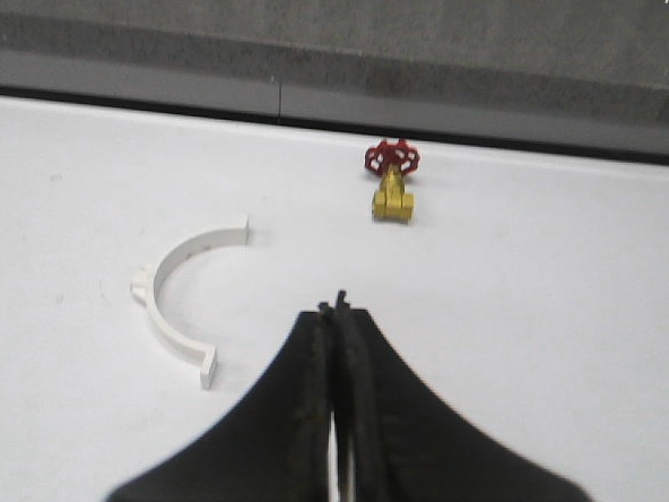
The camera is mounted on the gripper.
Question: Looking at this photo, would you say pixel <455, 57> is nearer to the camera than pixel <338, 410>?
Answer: no

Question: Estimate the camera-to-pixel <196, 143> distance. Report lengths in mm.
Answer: 545mm

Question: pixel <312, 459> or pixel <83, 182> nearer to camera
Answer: pixel <312, 459>

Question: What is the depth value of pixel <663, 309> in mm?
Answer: 457mm

